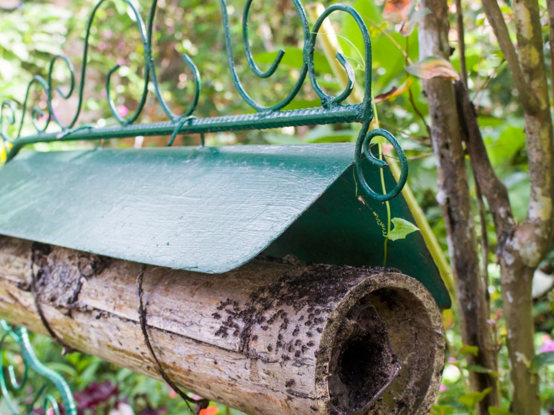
The estimated depth of the yellowing leaf at (x=432, y=69) from the camera is 66 cm.
The green painted wooden roof and the bare branch at (x=483, y=166) differ in depth, and the closer of them is the green painted wooden roof.
